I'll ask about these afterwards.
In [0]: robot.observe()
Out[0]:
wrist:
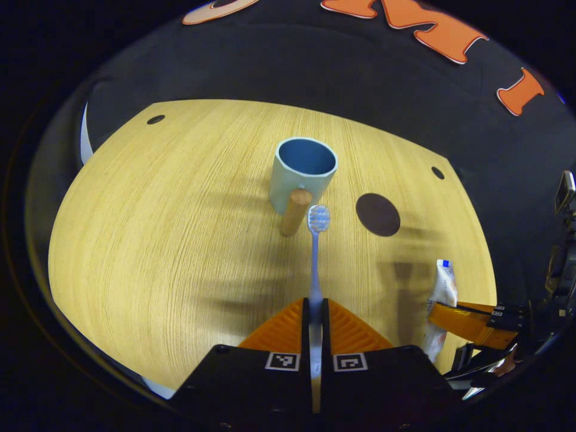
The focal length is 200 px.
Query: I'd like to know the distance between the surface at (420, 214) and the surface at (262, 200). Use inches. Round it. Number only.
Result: 14
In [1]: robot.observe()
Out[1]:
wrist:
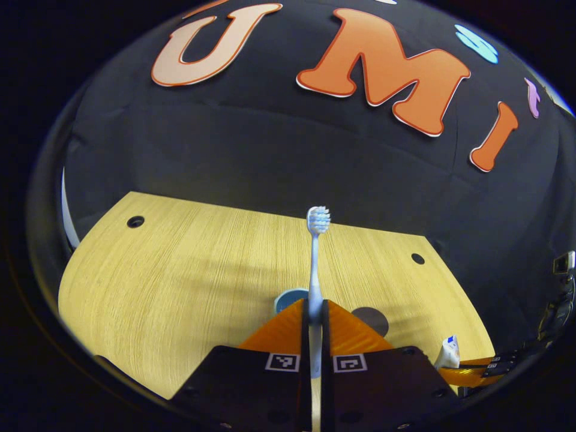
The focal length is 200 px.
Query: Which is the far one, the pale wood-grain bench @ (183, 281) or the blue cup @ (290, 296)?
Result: pale wood-grain bench
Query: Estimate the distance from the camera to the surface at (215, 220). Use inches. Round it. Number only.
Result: 21
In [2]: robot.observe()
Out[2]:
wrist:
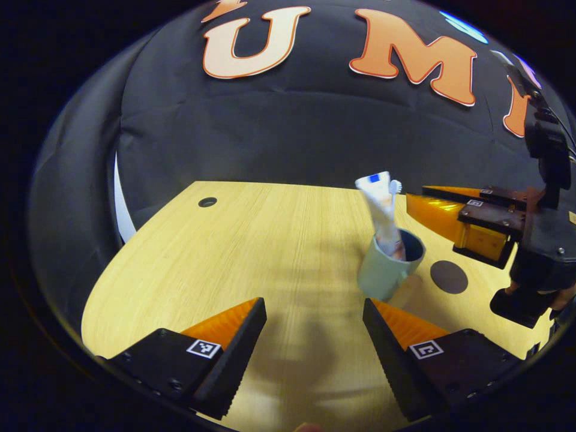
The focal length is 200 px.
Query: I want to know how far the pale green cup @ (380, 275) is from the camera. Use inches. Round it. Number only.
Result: 9
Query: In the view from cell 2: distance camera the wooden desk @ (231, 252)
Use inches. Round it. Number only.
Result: 15
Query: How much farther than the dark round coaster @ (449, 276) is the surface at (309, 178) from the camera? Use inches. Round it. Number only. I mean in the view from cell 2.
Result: 12
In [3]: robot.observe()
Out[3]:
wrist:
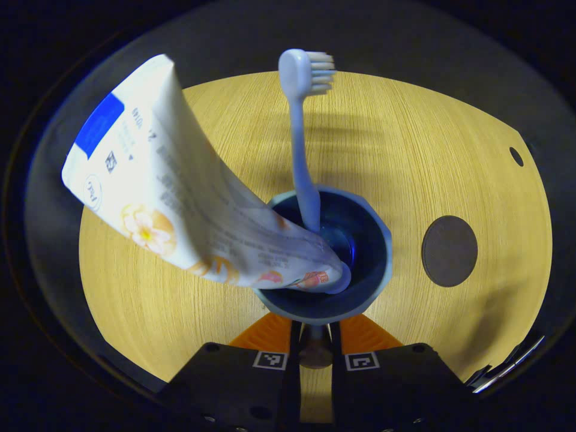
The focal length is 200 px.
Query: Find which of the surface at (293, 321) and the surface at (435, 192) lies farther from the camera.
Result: surface at (435, 192)
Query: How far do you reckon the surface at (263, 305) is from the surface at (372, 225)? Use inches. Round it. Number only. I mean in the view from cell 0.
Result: 9
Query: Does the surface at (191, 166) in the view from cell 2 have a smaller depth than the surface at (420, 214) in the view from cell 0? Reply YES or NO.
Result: NO
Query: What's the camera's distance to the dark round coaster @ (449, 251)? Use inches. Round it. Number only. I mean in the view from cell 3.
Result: 8
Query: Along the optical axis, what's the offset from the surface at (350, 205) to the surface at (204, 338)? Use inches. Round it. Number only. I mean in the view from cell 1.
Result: -12
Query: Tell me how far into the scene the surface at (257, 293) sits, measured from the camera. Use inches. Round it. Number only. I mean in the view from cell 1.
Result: 14
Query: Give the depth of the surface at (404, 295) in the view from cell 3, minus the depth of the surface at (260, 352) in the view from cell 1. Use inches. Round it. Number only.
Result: 5
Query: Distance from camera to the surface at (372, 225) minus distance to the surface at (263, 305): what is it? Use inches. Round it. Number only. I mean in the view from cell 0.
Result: 4
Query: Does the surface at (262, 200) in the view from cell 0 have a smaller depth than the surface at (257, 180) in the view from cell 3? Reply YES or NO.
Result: NO
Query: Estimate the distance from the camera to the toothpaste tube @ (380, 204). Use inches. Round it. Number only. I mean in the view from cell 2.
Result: 8
